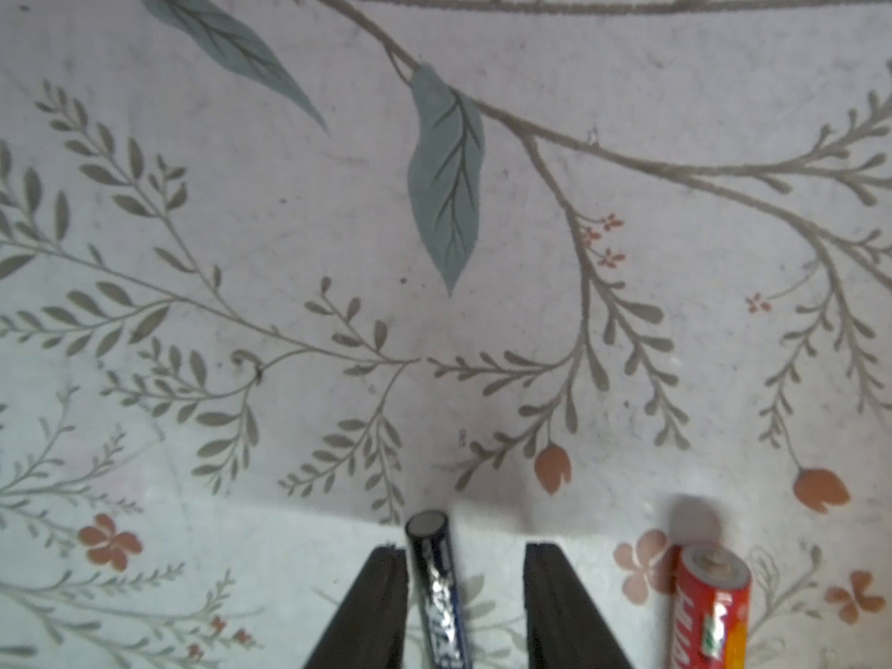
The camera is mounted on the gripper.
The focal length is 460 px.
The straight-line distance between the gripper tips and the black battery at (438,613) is 0.021 meters.
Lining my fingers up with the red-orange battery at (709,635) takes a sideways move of 0.047 meters right.
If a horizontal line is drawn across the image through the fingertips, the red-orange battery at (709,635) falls below it.
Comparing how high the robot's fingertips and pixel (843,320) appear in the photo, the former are lower.
